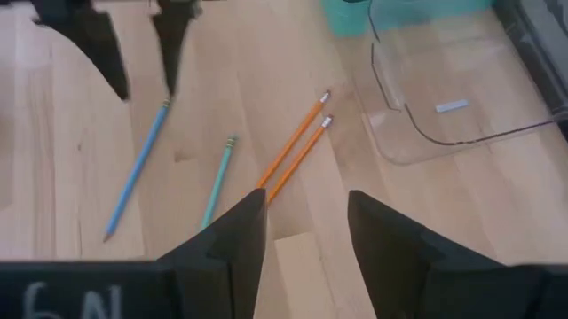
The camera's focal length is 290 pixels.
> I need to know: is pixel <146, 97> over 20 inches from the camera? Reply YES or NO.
NO.
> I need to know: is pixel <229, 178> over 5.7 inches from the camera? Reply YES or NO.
YES.
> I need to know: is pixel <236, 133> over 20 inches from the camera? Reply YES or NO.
NO.
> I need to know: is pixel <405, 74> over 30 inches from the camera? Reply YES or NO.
NO.
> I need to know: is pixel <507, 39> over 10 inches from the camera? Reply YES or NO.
YES.
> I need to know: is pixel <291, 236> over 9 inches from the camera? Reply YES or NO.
YES.
